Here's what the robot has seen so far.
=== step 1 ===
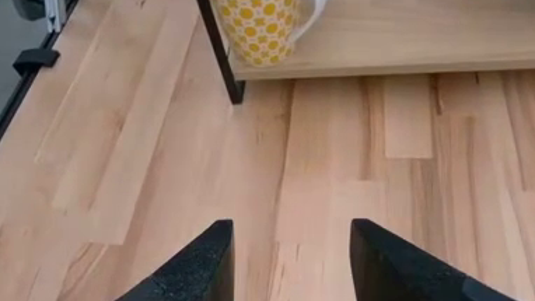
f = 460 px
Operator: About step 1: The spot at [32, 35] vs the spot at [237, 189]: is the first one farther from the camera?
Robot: yes
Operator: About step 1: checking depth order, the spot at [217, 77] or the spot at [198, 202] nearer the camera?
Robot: spot at [198, 202]
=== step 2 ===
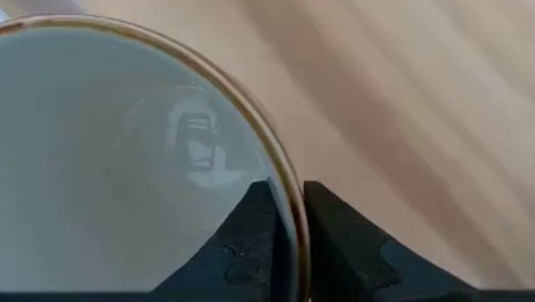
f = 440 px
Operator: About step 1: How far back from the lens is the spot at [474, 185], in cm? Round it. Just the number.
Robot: 40
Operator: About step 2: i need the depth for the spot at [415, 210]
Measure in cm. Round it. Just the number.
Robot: 24
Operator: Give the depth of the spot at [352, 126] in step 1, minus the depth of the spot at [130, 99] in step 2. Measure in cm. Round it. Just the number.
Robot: 33
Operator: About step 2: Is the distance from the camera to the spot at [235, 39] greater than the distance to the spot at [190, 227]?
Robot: yes
